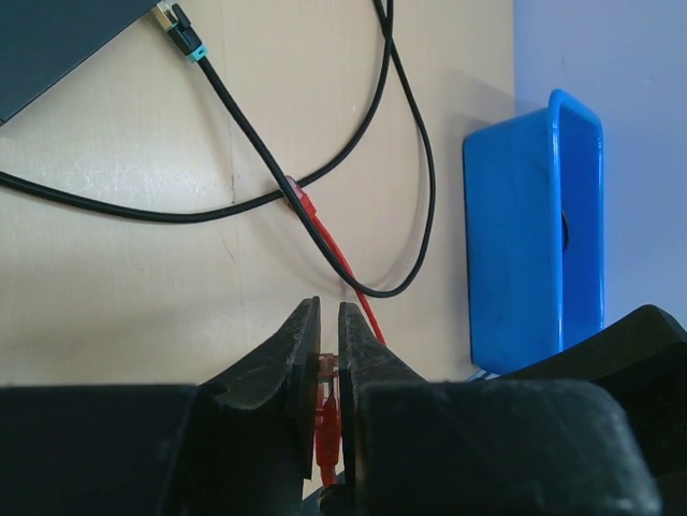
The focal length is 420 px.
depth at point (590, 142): 666 millimeters.
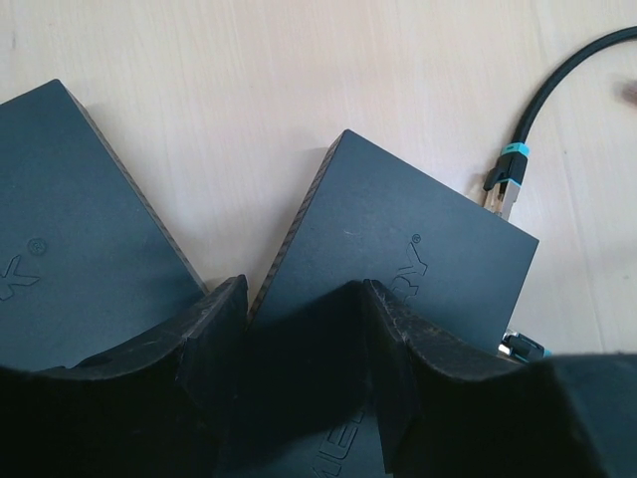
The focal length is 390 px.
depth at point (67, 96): 133 millimeters.
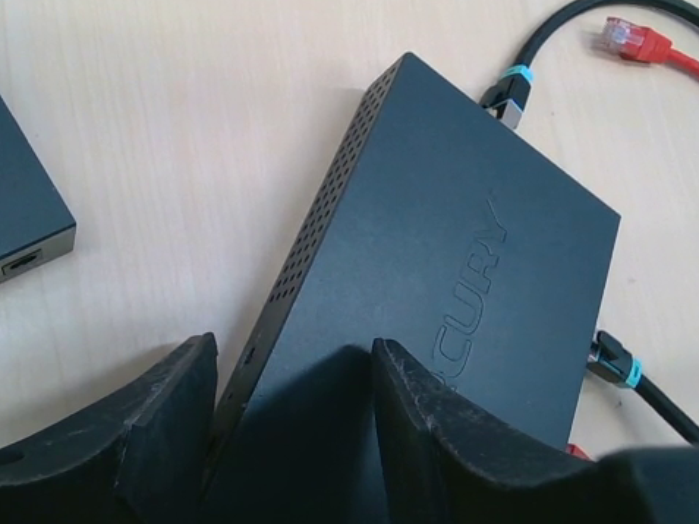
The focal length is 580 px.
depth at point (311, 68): 191 millimeters.
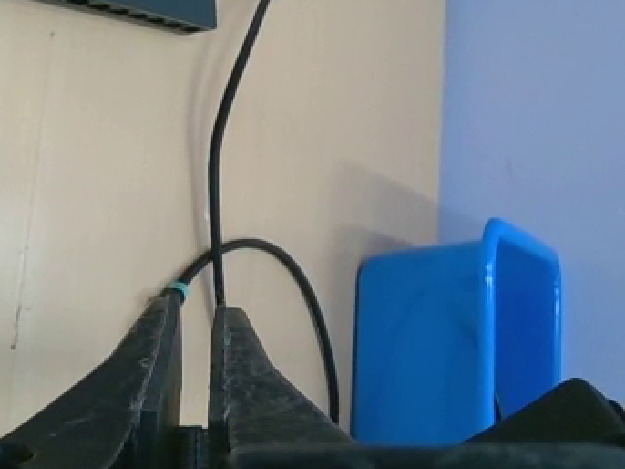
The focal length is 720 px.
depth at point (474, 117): 885 millimeters.
